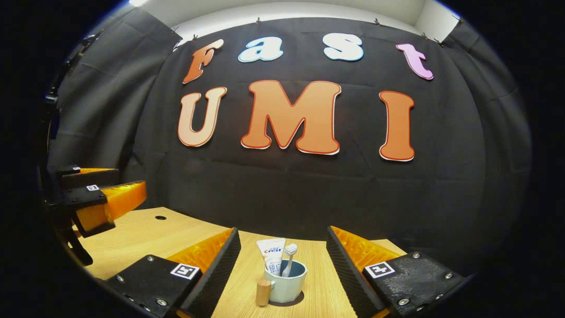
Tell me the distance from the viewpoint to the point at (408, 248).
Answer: 48.3 cm
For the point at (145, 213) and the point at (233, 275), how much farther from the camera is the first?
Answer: 26.7 cm
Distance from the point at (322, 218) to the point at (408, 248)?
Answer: 48.0 cm
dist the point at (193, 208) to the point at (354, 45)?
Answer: 119.2 cm
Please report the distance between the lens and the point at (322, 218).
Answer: 58.8 cm
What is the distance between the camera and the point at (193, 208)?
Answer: 71.5 cm
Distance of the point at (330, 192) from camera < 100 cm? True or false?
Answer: true
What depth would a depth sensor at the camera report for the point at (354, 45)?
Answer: 55.6 cm
